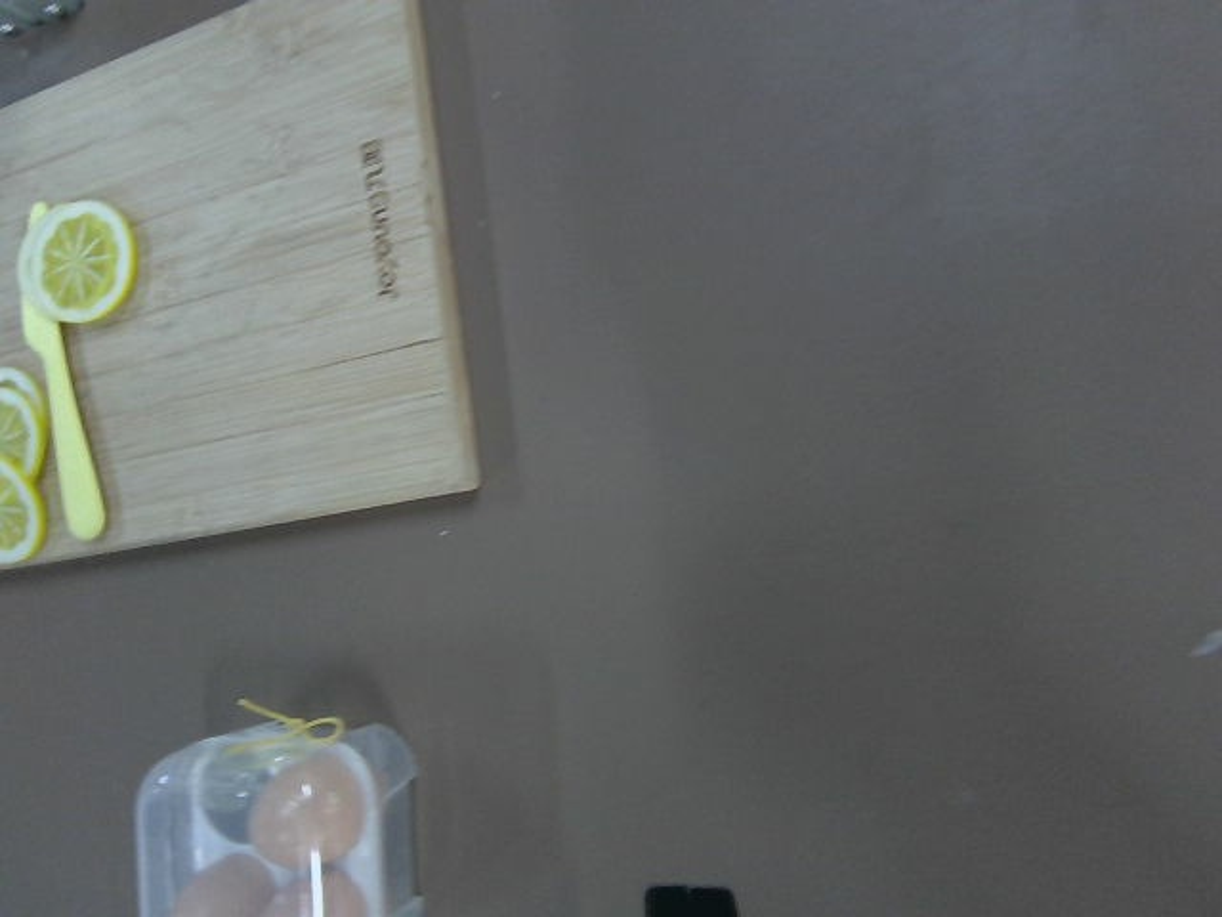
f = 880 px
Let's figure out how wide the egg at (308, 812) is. About 1.8 in
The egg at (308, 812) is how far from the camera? About 13.5 in
